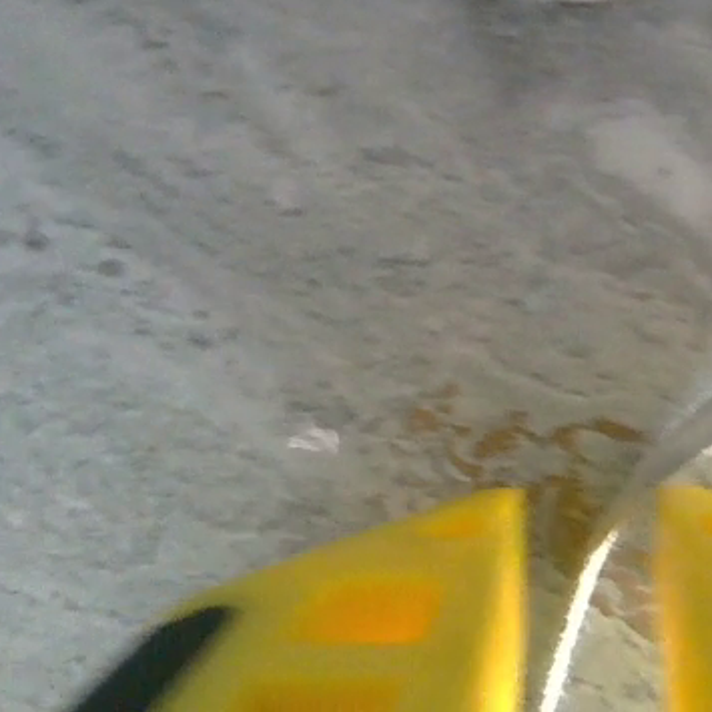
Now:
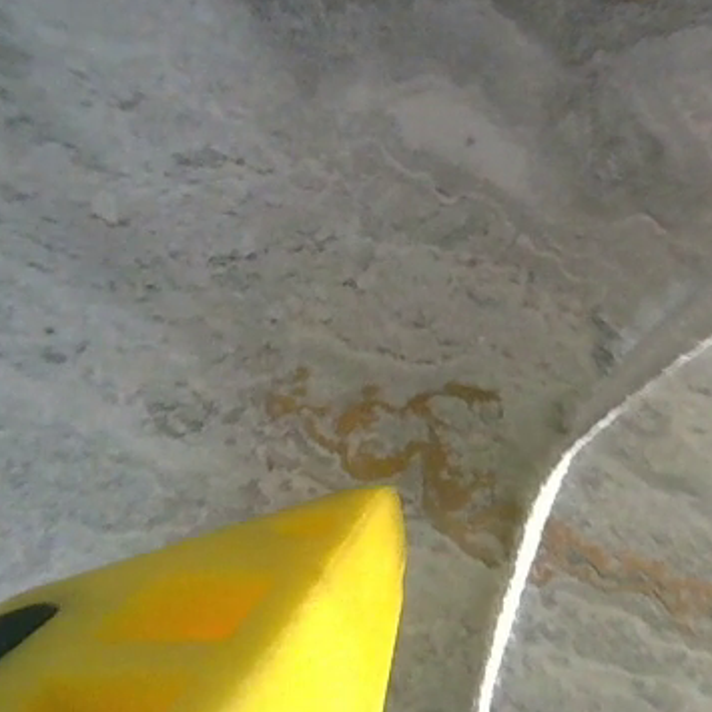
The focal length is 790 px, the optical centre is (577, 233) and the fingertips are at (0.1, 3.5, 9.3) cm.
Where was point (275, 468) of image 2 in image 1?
[405, 484]
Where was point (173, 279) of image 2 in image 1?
[337, 276]
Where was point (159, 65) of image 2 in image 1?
[365, 56]
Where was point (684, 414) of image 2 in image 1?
out of view
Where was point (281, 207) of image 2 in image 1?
[461, 216]
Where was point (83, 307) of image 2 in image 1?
[240, 294]
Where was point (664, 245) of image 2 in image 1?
out of view
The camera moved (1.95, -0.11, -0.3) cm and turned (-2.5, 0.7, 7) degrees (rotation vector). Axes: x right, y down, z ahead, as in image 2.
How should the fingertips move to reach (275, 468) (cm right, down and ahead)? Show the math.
In image 1: (405, 484)
Lens distortion: small
With the camera's turn undone = (405, 484) rotated by (2.5, -0.7, -7) degrees = (427, 467)
Disparity in x = 427 - 275 = 152 px
Pixels from centre = 427 - 577 = -150 px
Depth = (focal length * move right - pixels from centre * move ahead) / disparity = (790 * 1.95 - (-150) * (-0.3)) / 152 = (1540.5 - 45) / 152 = 1495.5 / 152 = 9.8 cm
Right of the camera = (x - centre x) * depth / focal length = (275 - 577) * 9.8 / 790 = -3.7 cm
Down from the camera = (y - centre y) * depth / focal length = (468 - 233) * 9.8 / 790 = 2.9 cm
From the fingertips = (right, down, depth) - fingertips = (-3.7, 2.9, 9.8) - (0.1, 3.5, 9.3) = (-3.8, -0.6, 0.5) cm
Would the fingertips close on that exact spot? maybe
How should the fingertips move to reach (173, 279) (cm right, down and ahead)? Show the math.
In image 1: (337, 276)
Lens distortion: small
With the camera's turn undone = (337, 276) rotated by (2.5, -0.7, -7) degrees = (332, 271)
Disparity in x = 332 - 173 = 159 px
Pixels from centre = 332 - 577 = -245 px
Depth = (focal length * move right - pixels from centre * move ahead) / disparity = (790 * 1.95 - (-245) * (-0.3)) / 159 = (1540.5 - 73.5) / 159 = 1467 / 159 = 9.2 cm
Right of the camera = (x - centre x) * depth / focal length = (173 - 577) * 9.2 / 790 = -4.7 cm
Down from the camera = (y - centre y) * depth / focal length = (279 - 233) * 9.2 / 790 = 0.5 cm
From the fingertips = (right, down, depth) - fingertips = (-4.7, 0.5, 9.2) - (0.1, 3.5, 9.3) = (-4.8, -3.0, -0.1) cm
Would the fingertips close on that exact spot? no
